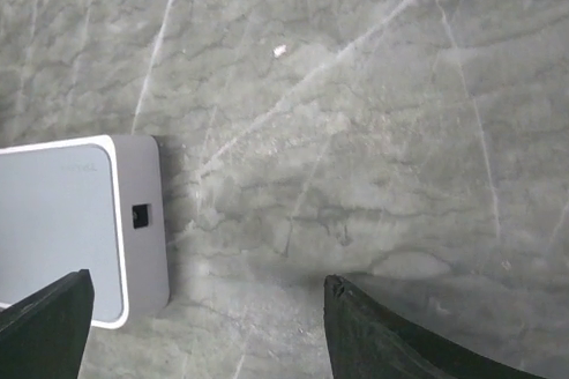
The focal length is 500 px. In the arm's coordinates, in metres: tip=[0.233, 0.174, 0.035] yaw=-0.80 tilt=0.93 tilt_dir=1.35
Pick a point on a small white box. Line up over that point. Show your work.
Small white box: at (62, 198)
Where the gripper would land: (252, 271)
Gap right in the picture ≈ -0.068 m
Gap up in the picture ≈ 0.023 m
Picture right, in the arm's axes = (cos(yaw), sin(yaw)) = (cos(-0.80), sin(-0.80)) = (0.697, -0.717)
Picture up, in the arm's axes = (-sin(yaw), cos(yaw)) = (0.717, 0.697)
Move = gap right × picture right + gap up × picture up = -0.068 × (0.697, -0.717) + 0.023 × (0.717, 0.697) = (-0.031, 0.065) m
New position = tip + move = (0.233, 0.174) + (-0.031, 0.065) = (0.202, 0.239) m
Length of the move = √((-0.031)² + 0.065²) = 0.072 m
Lined up to begin with (within 0.02 m)? 0.072 ≥ 0.02, so no
